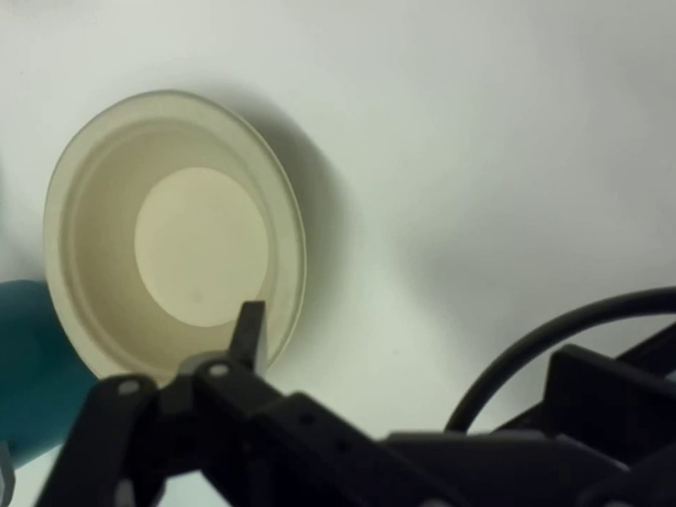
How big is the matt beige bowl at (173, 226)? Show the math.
True size ≈ 13.5 cm
Opposite edges: (143, 94), (195, 353)
Size in the image = √((195 − 143)² + (353 − 94)²) = 264 px
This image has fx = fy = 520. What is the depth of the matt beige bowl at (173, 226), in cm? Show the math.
Distance from the camera = focal length × true size / size in the image = 520 × 13.5 / 264 = 26.6 cm
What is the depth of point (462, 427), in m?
0.232
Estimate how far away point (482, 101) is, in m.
0.223
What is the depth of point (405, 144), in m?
0.237
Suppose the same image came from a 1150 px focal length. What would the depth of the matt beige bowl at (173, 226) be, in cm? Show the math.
Distance from the camera = focal length × true size / size in the image = 1150 × 13.5 / 264 = 58.8 cm
